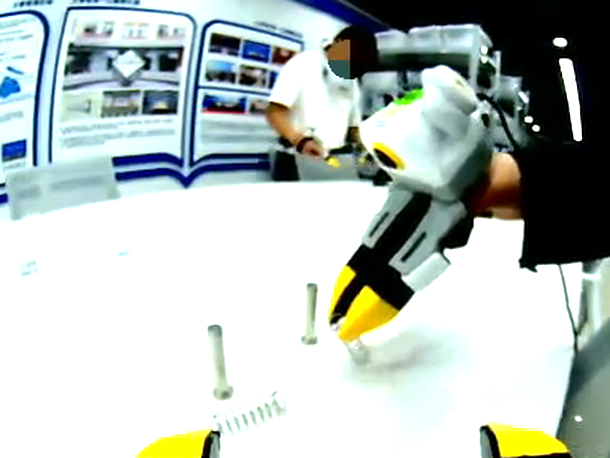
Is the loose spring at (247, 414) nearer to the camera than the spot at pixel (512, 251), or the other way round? the loose spring at (247, 414)
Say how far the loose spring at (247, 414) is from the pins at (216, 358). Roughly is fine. 5 centimetres
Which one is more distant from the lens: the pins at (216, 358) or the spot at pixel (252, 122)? the spot at pixel (252, 122)
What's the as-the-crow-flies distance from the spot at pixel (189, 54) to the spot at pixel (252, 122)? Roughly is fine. 80 centimetres
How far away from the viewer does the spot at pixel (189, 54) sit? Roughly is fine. 209 centimetres
